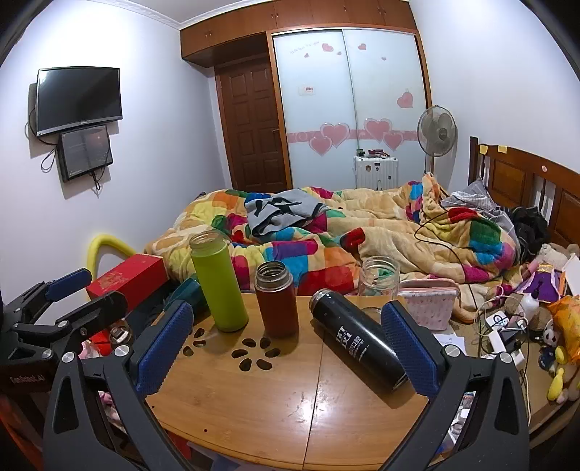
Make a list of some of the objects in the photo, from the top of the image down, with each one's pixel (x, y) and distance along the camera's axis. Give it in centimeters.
- electric fan: [436, 130], 130.3 cm
- white suitcase: [373, 173], 167.3 cm
- gray garment: [285, 209], 94.2 cm
- colorful patchwork blanket: [407, 224], 81.4 cm
- green bottle: [211, 259], 32.5 cm
- red box: [140, 275], 60.2 cm
- clear glass jar: [378, 282], 32.0 cm
- brown bottle: [274, 287], 32.3 cm
- pink pencil case: [430, 302], 47.2 cm
- black thermos bottle: [362, 337], 27.6 cm

